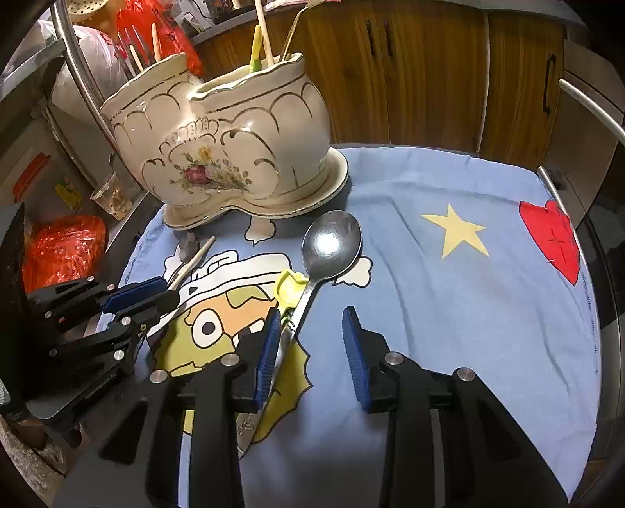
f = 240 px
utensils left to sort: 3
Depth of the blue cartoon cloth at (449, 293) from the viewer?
Depth: 0.127 metres.

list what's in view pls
A metal spoon, a floral ceramic utensil holder, a blue cartoon-print cloth, black gripper jaws, wooden cabinets and some red plastic bags.

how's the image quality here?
Mostly sharp and evenly lit, wide-angle distortion

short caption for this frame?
Gripper over a spoon on a blue cartoon cloth

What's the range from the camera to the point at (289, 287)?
Close to 0.156 metres.

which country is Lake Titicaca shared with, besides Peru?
Lake Titicaca is shared between Peru and Bolivia.

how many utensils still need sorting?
3 utensils

